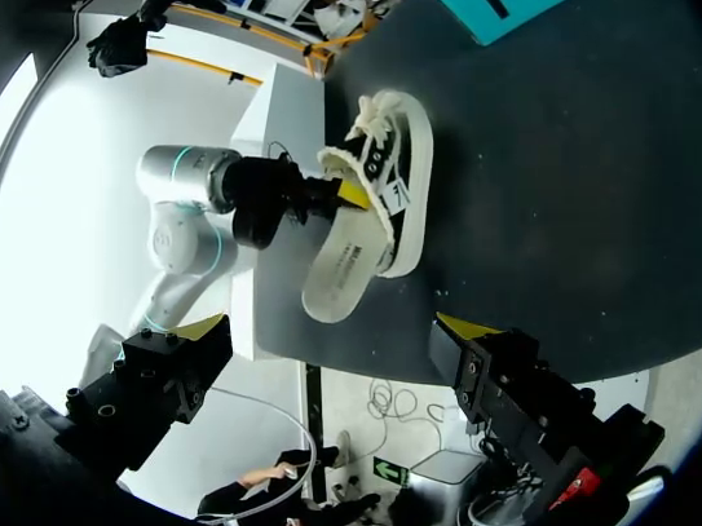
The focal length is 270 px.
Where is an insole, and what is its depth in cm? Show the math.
Position in the image: (340, 273)
Edges: (319, 253), (372, 278)
Size in pixels = √((372 - 319)² + (278 - 253)²) = 59 px
Actual size ≈ 6.5 cm
Depth = focal length · actual size / size in pixels = 270 · 6.5 / 59 = 29.7 cm
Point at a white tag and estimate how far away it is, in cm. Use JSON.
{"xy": [396, 195], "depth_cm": 30.1}
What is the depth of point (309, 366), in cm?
170.4
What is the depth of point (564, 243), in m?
0.180
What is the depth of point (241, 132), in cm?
82.8
